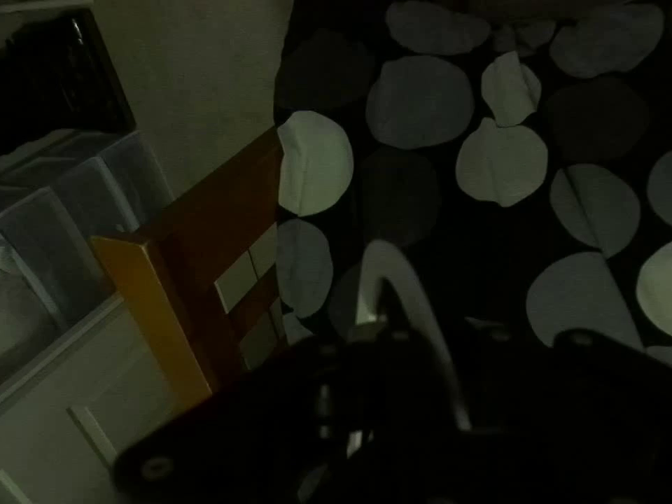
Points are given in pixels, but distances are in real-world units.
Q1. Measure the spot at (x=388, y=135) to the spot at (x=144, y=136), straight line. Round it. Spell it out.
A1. One hundred thirty-eight centimetres.

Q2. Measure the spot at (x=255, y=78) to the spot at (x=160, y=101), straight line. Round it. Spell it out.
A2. Forty centimetres.

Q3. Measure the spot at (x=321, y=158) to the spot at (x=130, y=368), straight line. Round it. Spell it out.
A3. One hundred nine centimetres.

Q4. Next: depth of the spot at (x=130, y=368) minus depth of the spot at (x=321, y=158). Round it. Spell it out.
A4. Eighty-four centimetres.

